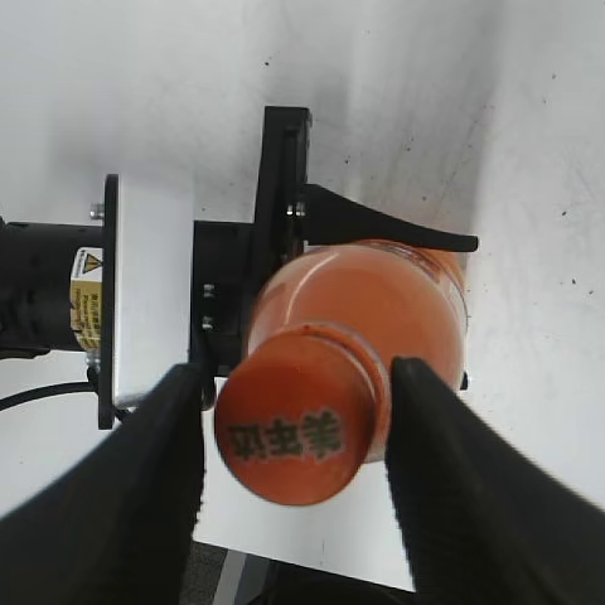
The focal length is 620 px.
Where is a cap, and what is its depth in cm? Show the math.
Pixel: (295, 409)
Endpoints: (238, 479), (357, 360)
Size in pixels = sqrt((357 - 238)^2 + (479 - 360)^2) = 168 px
True size: about 3.0 cm
Distance = focal length * true size / size in pixels = 620 * 3.0 / 168 = 11.1 cm
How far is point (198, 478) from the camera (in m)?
0.11
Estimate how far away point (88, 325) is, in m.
0.25
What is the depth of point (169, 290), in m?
0.18
